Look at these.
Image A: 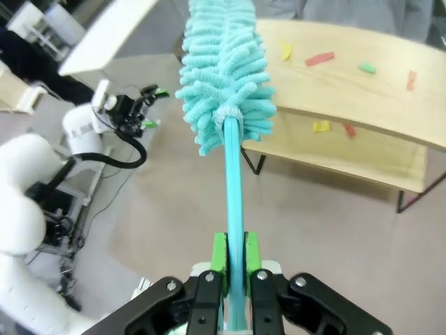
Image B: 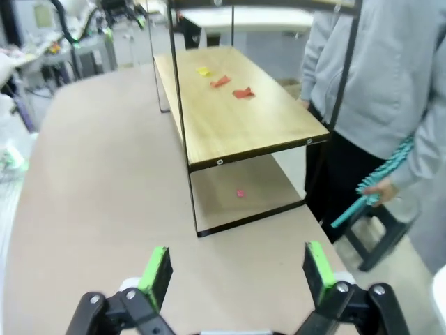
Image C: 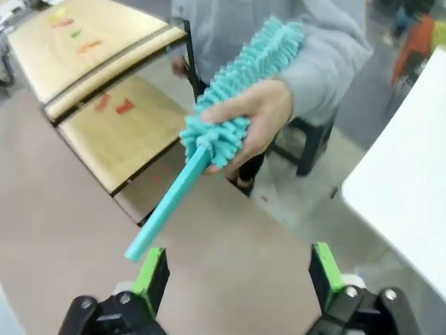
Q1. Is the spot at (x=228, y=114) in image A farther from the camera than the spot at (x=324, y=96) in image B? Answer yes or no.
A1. No

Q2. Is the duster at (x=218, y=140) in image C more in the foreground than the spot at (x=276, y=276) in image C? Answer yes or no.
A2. Yes

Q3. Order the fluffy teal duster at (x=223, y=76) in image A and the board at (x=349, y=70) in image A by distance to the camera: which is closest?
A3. fluffy teal duster

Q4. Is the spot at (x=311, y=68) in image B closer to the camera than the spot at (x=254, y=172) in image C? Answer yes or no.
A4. Yes

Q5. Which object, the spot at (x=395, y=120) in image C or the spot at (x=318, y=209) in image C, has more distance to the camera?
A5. spot at (x=318, y=209) in image C

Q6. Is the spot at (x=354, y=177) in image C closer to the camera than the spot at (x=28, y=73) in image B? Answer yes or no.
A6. Yes

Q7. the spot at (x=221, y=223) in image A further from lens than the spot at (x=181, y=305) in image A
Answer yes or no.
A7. Yes

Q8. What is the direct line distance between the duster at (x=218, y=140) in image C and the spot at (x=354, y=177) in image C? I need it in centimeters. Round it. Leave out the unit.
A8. 43

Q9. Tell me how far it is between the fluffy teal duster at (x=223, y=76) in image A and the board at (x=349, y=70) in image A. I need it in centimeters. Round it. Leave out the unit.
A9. 26

